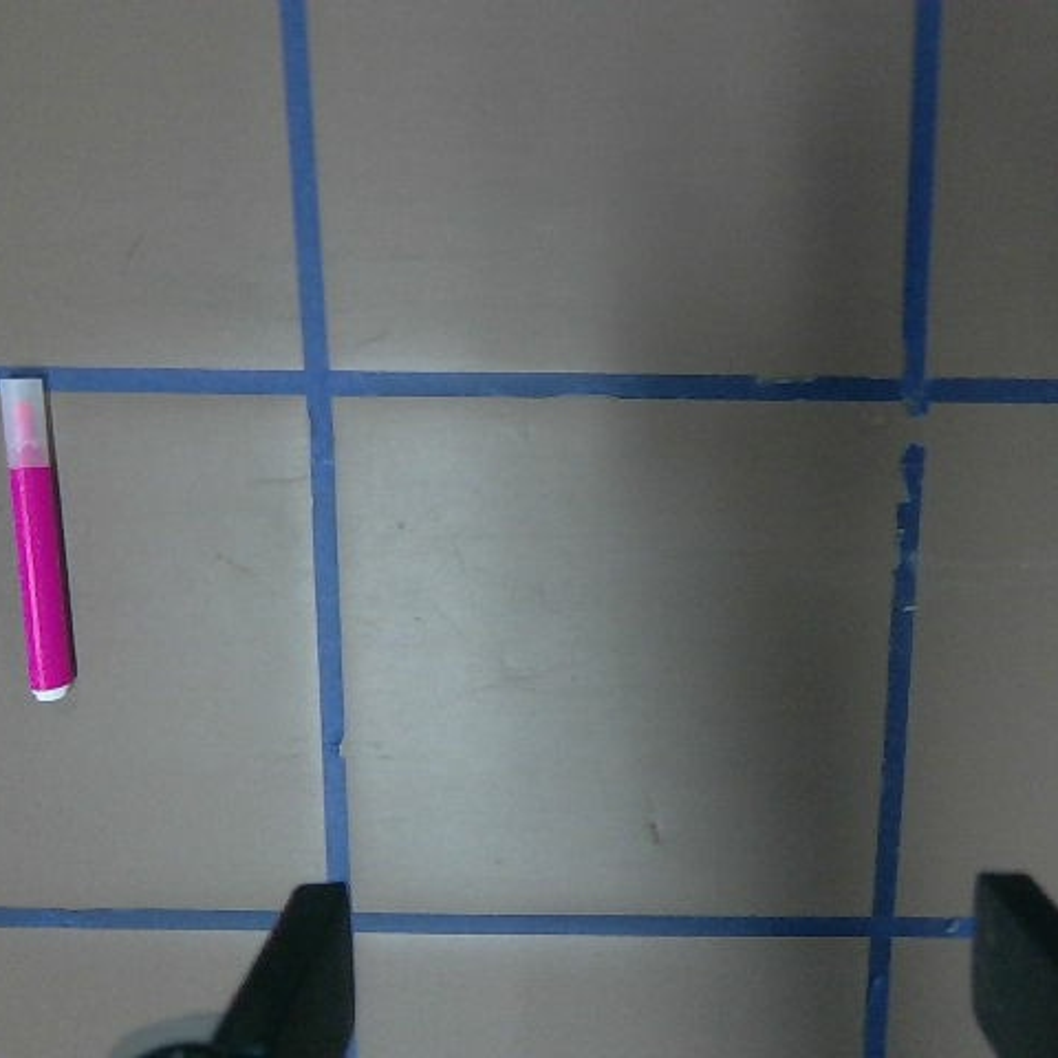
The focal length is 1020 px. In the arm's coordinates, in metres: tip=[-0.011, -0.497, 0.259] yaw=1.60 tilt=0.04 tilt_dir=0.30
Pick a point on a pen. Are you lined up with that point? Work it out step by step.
Pen: at (25, 402)
Going straight down, the gripper lands at: (604, 574)
Gap right in the image: about -0.232 m
Gap up in the image: about 0.078 m
Image right, in the arm's axes = (cos(yaw), sin(yaw)) = (cos(1.60), sin(1.60)) = (-0.029, 1.000)
Image up, in the arm's axes = (-sin(yaw), cos(yaw)) = (-1.000, -0.029)
Move = gap right * image right + gap up * image up = -0.232 * (-0.029, 1.000) + 0.078 * (-1.000, -0.029) = (-0.071, -0.234) m
Target = tip + move = (-0.011, -0.497) + (-0.071, -0.234) = (-0.082, -0.731) m
Distance to move = sqrt((-0.071)^2 + (-0.234)^2) = 0.245 m
Lined up (within 0.02 m)? 0.245 >= 0.02, so no
